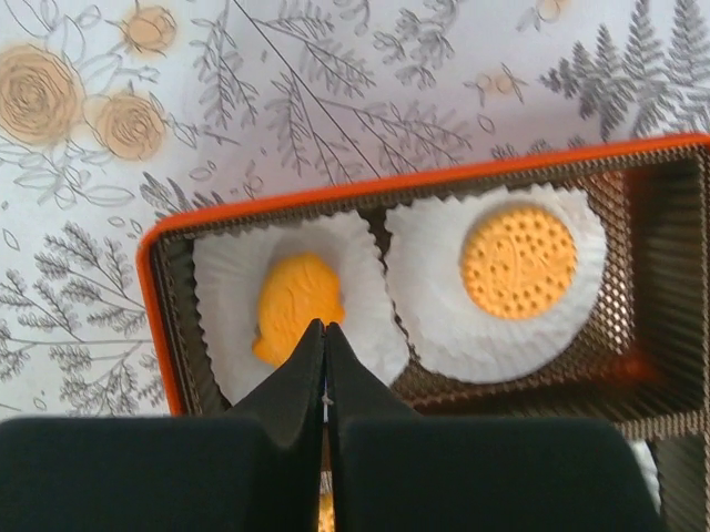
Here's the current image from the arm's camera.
Prompt: Say the depth of the spot at pixel (36,338). Report lengths in m.
Response: 0.207

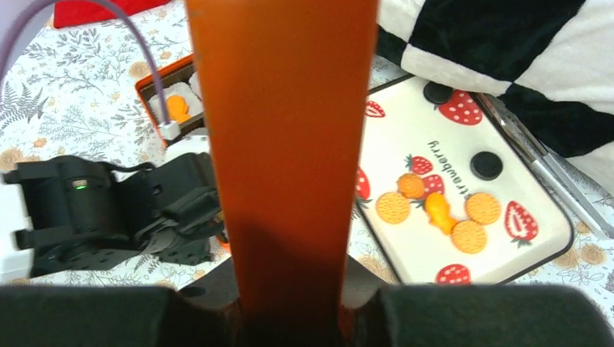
Prompt: Say the depth of the spot at pixel (47,12). Report lengths in m.
Response: 0.725

